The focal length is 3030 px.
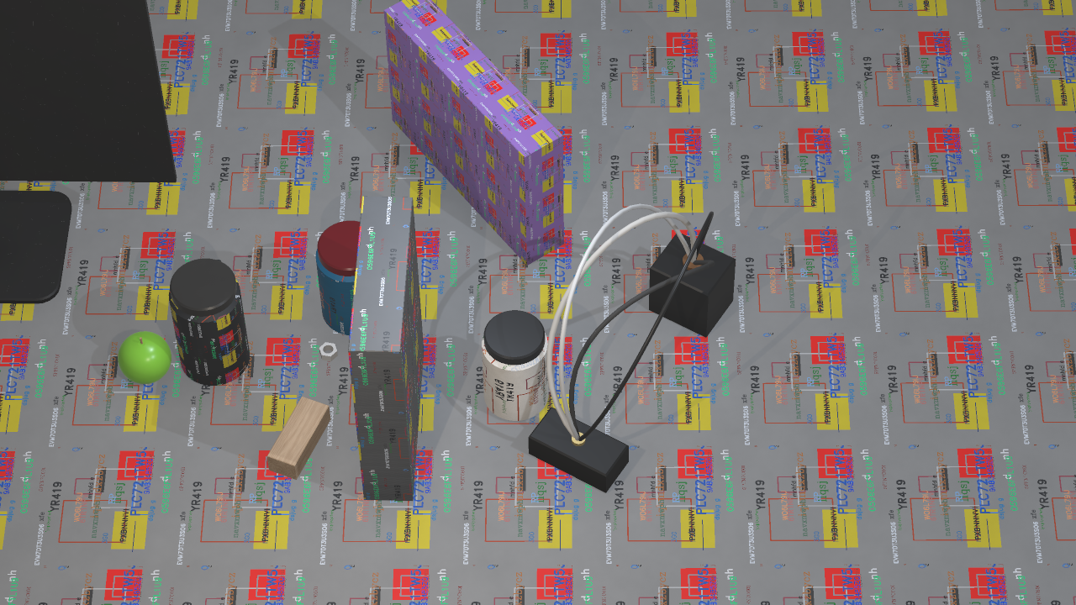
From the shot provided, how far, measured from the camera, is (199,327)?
3.480m

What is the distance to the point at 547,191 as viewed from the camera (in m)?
3.596

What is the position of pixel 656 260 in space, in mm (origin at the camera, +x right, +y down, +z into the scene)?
(140, -49, 3575)

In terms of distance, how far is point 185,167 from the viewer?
378.1cm

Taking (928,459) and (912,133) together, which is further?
(912,133)

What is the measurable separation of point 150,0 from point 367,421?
85.6 centimetres

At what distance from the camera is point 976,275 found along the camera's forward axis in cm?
366.4

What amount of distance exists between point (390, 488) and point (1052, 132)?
977 mm

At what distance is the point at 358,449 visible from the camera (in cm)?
352.3

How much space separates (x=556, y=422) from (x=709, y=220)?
0.300 meters

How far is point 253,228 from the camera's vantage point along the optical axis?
3.722 m

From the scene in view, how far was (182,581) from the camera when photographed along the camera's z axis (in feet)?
11.215

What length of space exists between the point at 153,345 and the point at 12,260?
10.02 inches

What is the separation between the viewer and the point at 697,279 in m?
3.558

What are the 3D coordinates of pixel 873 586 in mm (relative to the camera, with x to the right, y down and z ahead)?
(377, 319, 3402)

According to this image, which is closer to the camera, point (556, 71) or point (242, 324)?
point (242, 324)
